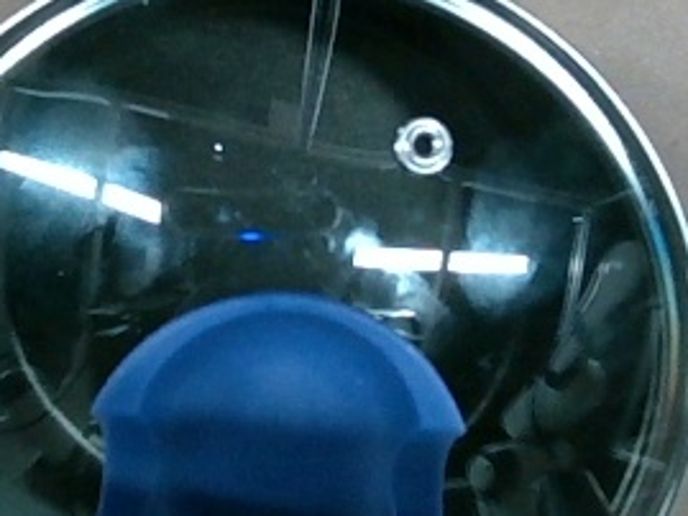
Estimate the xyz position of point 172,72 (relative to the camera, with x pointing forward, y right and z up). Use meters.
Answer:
(0.177, -0.031, 0.034)

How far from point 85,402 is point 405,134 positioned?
7.8cm

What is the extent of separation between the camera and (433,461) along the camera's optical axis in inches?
6.23

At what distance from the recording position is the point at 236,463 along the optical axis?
159 mm

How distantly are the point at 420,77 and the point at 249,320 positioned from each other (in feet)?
0.18

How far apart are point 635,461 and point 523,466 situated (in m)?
0.02

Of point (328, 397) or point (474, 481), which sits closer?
point (328, 397)

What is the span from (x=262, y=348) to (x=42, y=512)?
66mm

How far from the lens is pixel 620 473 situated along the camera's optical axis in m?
0.20

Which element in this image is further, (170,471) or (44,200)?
(44,200)

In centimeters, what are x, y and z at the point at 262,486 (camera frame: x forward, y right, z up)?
(16.0, -1.3, -3.6)

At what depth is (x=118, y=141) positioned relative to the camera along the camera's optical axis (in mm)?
178

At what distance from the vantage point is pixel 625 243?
18.5 centimetres

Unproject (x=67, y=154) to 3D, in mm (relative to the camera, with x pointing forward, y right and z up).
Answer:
(178, -50, 19)

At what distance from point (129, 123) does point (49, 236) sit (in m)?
0.03

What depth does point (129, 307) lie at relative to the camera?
0.18 metres

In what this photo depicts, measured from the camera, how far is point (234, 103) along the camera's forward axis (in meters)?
0.18

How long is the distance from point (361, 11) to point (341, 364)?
6.3 centimetres

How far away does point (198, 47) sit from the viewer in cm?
17.6

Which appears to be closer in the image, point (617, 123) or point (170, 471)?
point (170, 471)

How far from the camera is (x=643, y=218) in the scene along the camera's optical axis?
18.3 cm
